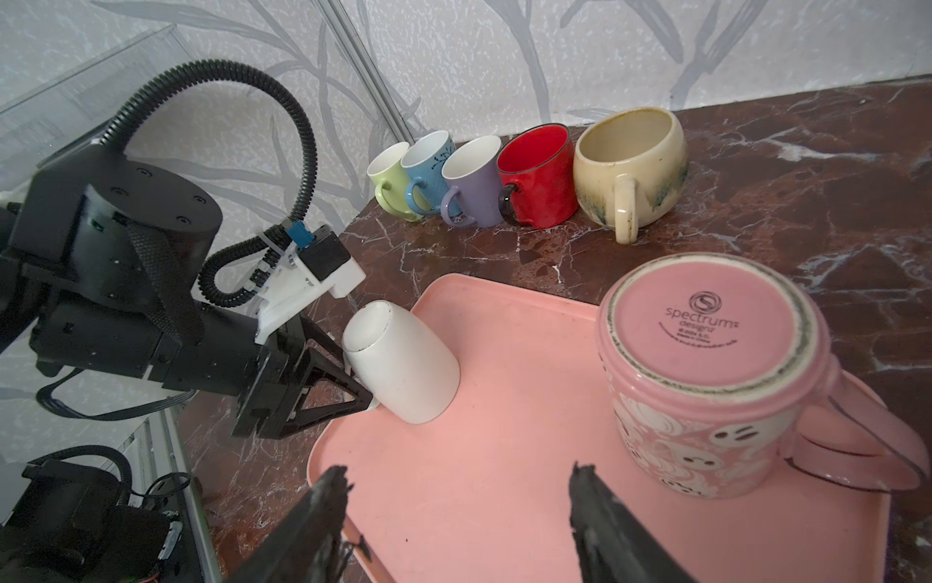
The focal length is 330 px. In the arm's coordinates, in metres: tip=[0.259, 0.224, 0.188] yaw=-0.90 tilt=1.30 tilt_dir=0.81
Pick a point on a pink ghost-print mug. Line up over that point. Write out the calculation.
Pink ghost-print mug: at (713, 343)
Going straight down, the gripper lands at: (583, 576)
Error right in the picture ≈ 0.095 m
Error up in the picture ≈ 0.056 m
Picture right, in the arm's axes = (cos(yaw), sin(yaw)) = (cos(-0.90), sin(-0.90)) = (0.622, -0.783)
Picture up, in the arm's axes = (-sin(yaw), cos(yaw)) = (0.783, 0.622)
Move = error right × picture right + error up × picture up = 0.095 × (0.622, -0.783) + 0.056 × (0.783, 0.622) = (0.103, -0.040) m
New position = tip + move = (0.259, 0.224) + (0.103, -0.040) = (0.362, 0.184) m
Length of the move = √(0.103² + (-0.040)²) = 0.110 m
Lined up already (within 0.02 m)? 0.110 ≥ 0.02, so no
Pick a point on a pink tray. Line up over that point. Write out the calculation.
Pink tray: at (457, 511)
Going straight down, the gripper lands at: (583, 576)
Error right in the picture ≈ -0.086 m
Error up in the picture ≈ 0.041 m
Picture right, in the arm's axes = (cos(yaw), sin(yaw)) = (cos(-0.90), sin(-0.90)) = (0.622, -0.783)
Picture up, in the arm's axes = (-sin(yaw), cos(yaw)) = (0.783, 0.622)
Move = error right × picture right + error up × picture up = -0.086 × (0.622, -0.783) + 0.041 × (0.783, 0.622) = (-0.021, 0.093) m
New position = tip + move = (0.259, 0.224) + (-0.021, 0.093) = (0.238, 0.317) m
Length of the move = √((-0.021)² + 0.093²) = 0.095 m
Lined up already (within 0.02 m)? 0.095 ≥ 0.02, so no
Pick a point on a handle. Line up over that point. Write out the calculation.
Handle: at (626, 187)
Going straight down, the gripper lands at: (583, 576)
Error right in the picture ≈ 0.115 m
Error up in the picture ≈ 0.232 m
Picture right, in the arm's axes = (cos(yaw), sin(yaw)) = (cos(-0.90), sin(-0.90)) = (0.622, -0.783)
Picture up, in the arm's axes = (-sin(yaw), cos(yaw)) = (0.783, 0.622)
Move = error right × picture right + error up × picture up = 0.115 × (0.622, -0.783) + 0.232 × (0.783, 0.622) = (0.253, 0.054) m
New position = tip + move = (0.259, 0.224) + (0.253, 0.054) = (0.512, 0.278) m
Length of the move = √(0.253² + 0.054²) = 0.259 m
Lined up already (within 0.02 m)? 0.259 ≥ 0.02, so no
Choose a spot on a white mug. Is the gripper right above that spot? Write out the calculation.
White mug: at (399, 357)
Going straight down, the gripper lands at: (583, 576)
Error right in the picture ≈ -0.105 m
Error up in the picture ≈ 0.135 m
Picture right, in the arm's axes = (cos(yaw), sin(yaw)) = (cos(-0.90), sin(-0.90)) = (0.622, -0.783)
Picture up, in the arm's axes = (-sin(yaw), cos(yaw)) = (0.783, 0.622)
Move = error right × picture right + error up × picture up = -0.105 × (0.622, -0.783) + 0.135 × (0.783, 0.622) = (0.040, 0.166) m
New position = tip + move = (0.259, 0.224) + (0.040, 0.166) = (0.299, 0.390) m
Length of the move = √(0.040² + 0.166²) = 0.171 m
Lined up (within 0.02 m)? 0.171 ≥ 0.02, so no
